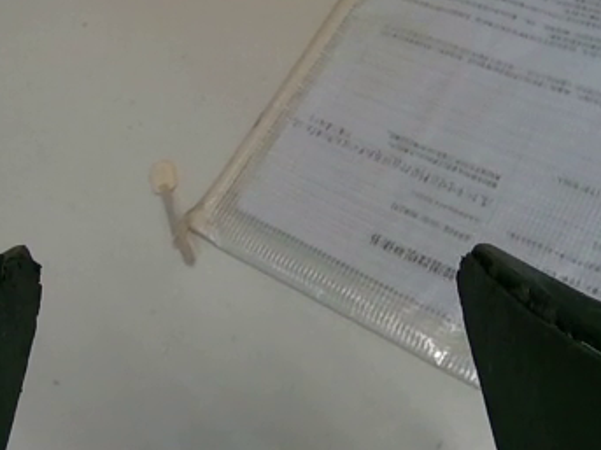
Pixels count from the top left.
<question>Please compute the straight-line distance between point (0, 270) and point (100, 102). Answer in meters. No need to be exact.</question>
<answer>0.34 meters.</answer>
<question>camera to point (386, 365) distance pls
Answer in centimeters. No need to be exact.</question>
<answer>35 centimeters.</answer>
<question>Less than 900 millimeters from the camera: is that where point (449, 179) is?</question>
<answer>Yes.</answer>
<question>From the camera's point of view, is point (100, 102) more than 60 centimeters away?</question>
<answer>No.</answer>
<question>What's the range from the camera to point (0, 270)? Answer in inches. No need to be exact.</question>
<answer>5 inches.</answer>
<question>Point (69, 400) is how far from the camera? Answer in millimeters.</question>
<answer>367 millimeters.</answer>
